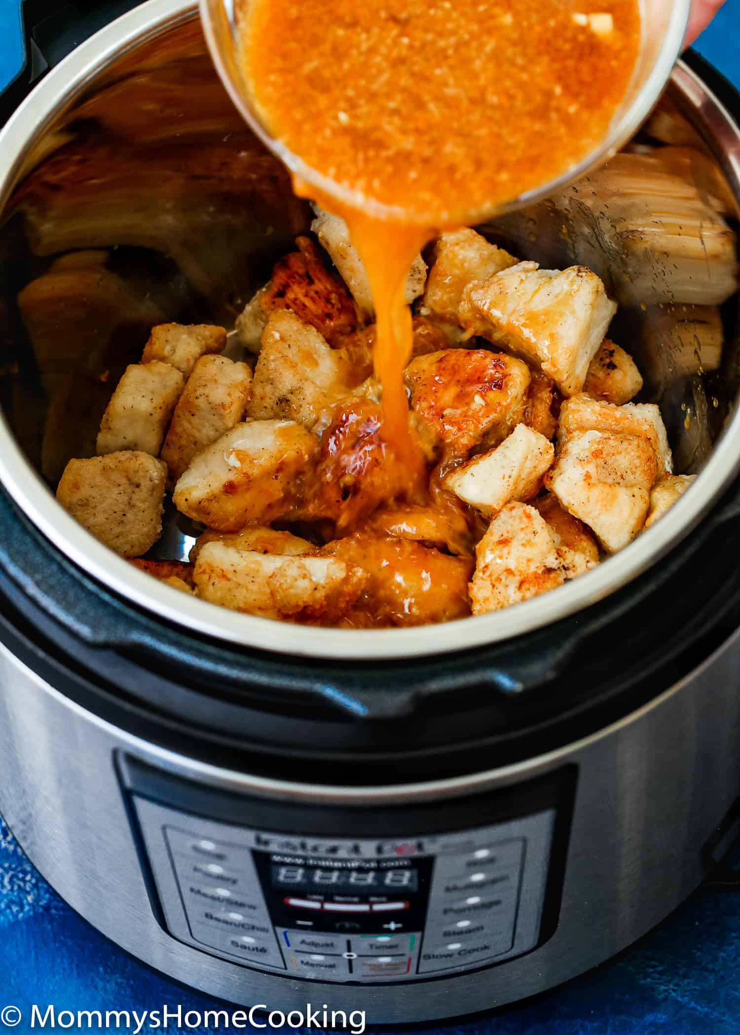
> The instant pot logo at [339, 846] is how far from the camera (centimetres)?
About 51.1 cm.
> Depth of the digital display at [346, 879] from the viewer (centimetres)?
About 52.4 cm.
> From where this photo was taken, how far away is the spot at pixel [221, 889] (centimetres)?
About 54.8 cm.
> Quick one: depth of the pressure cooker control panel at [350, 894] (centimetres)?
About 53.1 cm.
> Is the spot at pixel [204, 238] farther from the camera than the slow cook button at [461, 954], or is it the other way around?
The spot at pixel [204, 238].
> Please tell me whether the breaded chicken chunk at [276, 584] or the spot at pixel [396, 785] is farther from the camera.
The breaded chicken chunk at [276, 584].
> I'd like the distance from the camera to the spot at pixel [310, 669]. I need it in centimetres.
About 49.9 cm.
